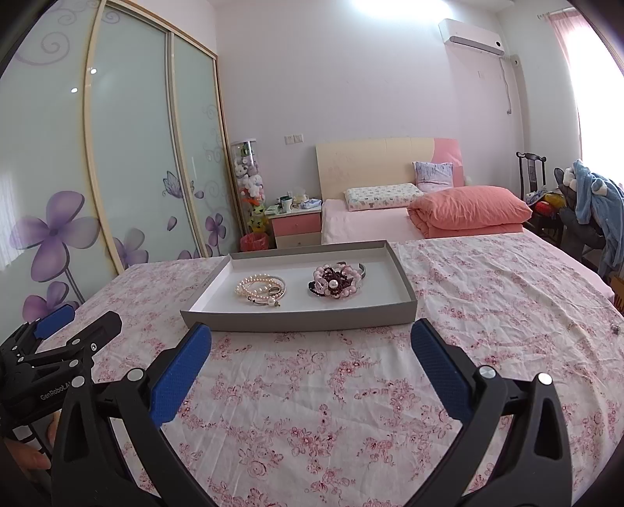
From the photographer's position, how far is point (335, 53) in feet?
5.755

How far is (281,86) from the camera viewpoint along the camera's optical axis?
1.932 m

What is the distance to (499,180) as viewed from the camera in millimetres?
2084

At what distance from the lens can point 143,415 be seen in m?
0.042

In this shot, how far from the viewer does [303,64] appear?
182.3 centimetres

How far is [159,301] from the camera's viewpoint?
1.326ft

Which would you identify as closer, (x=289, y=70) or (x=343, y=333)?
(x=343, y=333)

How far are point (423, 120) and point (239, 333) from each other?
8.221 feet

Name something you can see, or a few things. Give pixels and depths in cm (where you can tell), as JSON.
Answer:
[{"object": "shallow grey tray", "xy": [300, 322], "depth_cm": 28.7}, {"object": "floral cloth", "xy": [351, 390], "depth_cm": 20.6}, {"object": "silver bangle", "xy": [260, 289]}]

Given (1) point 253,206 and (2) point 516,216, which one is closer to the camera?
(2) point 516,216

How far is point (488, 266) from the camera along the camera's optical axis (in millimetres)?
361

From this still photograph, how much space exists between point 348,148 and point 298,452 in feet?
7.491

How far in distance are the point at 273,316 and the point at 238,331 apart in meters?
0.067

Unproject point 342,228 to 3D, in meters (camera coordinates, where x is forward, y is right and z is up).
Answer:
(1.570, 0.200, 0.163)

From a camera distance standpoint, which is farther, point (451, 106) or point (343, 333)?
point (451, 106)

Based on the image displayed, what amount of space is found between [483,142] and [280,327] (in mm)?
2869

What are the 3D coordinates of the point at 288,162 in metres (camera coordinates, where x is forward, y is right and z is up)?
(2.240, -0.233, 0.894)

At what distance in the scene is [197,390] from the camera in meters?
0.216
